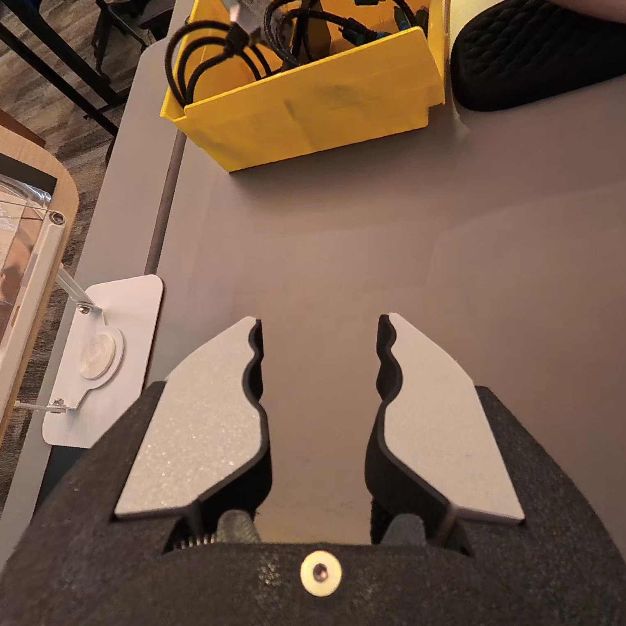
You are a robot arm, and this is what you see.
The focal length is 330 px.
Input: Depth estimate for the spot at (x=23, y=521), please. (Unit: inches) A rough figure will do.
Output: Around 16 inches
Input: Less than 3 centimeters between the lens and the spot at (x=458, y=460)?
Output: Nope
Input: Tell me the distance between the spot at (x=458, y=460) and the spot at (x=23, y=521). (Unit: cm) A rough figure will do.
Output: Around 56 centimeters
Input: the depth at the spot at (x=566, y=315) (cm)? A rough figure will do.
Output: Around 25 centimeters
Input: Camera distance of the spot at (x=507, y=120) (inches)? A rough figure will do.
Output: Around 13 inches
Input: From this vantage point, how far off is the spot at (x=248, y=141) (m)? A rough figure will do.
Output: Around 0.41 meters
